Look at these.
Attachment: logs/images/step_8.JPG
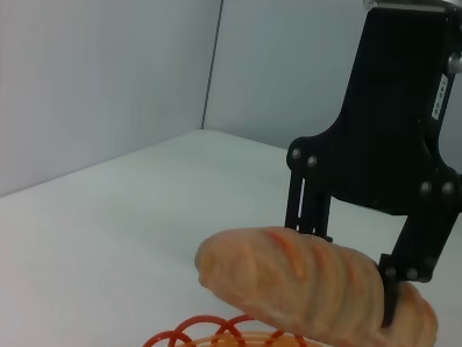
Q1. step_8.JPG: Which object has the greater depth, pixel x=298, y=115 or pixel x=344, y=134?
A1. Pixel x=298, y=115

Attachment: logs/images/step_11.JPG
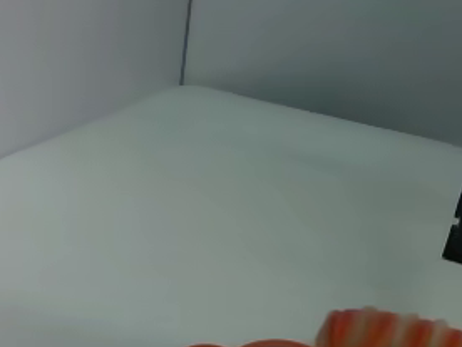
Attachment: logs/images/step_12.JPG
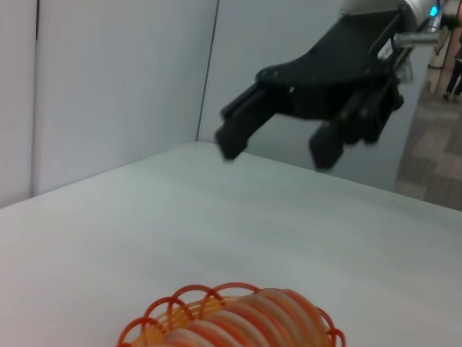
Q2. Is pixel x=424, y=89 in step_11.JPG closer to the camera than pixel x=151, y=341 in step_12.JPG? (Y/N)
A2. N

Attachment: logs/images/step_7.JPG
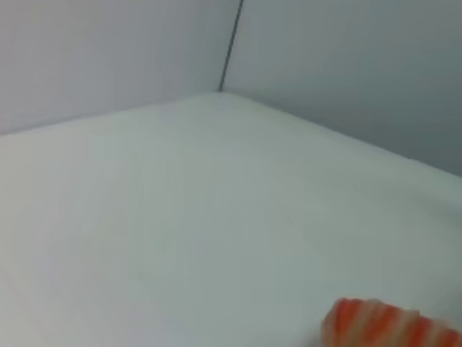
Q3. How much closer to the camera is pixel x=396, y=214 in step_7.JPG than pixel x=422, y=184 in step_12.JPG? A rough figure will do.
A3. 171 centimeters

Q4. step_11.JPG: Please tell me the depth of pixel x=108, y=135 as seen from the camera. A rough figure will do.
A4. 77 centimeters

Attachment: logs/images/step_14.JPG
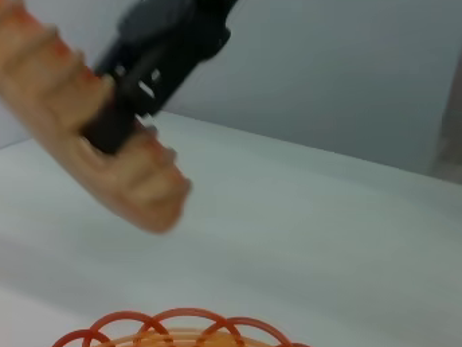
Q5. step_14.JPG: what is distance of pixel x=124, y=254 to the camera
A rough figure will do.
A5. 54 centimeters

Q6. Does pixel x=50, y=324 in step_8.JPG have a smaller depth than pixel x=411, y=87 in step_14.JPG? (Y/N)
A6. Y

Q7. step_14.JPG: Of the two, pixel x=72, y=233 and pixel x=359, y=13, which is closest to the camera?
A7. Pixel x=72, y=233

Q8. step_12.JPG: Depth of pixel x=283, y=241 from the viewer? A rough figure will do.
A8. 58 centimeters

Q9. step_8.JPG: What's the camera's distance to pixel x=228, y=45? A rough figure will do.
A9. 87 centimeters

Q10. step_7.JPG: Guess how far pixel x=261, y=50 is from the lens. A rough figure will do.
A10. 88 centimeters

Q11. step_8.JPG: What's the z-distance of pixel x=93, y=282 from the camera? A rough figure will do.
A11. 49 centimeters

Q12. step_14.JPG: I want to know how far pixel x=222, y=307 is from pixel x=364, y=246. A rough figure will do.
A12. 16 centimeters

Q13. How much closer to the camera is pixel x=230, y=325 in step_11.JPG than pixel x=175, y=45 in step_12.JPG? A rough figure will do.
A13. 24 centimeters

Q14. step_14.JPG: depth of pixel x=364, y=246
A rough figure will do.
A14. 61 centimeters

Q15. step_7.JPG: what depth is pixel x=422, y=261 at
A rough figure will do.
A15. 60 centimeters

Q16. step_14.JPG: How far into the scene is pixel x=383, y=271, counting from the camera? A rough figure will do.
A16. 57 centimeters

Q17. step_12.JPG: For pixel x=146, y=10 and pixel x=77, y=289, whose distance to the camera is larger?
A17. Pixel x=146, y=10

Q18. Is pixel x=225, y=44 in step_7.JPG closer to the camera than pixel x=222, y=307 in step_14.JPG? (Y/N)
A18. N

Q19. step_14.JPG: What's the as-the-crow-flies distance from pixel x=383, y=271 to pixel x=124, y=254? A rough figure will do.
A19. 18 centimeters

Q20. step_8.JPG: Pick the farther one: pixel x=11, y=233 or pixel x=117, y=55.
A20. Pixel x=117, y=55

